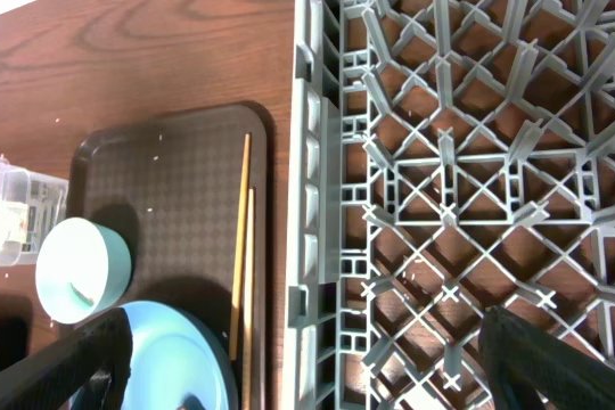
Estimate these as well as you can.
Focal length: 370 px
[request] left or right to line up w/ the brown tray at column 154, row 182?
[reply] left
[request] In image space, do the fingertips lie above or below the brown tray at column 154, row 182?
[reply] below
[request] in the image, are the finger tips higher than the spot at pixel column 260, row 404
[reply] yes
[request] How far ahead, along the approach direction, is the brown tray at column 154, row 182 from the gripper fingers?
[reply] about 34.9 centimeters
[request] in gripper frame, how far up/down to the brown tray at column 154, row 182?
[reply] down 9.4 centimeters
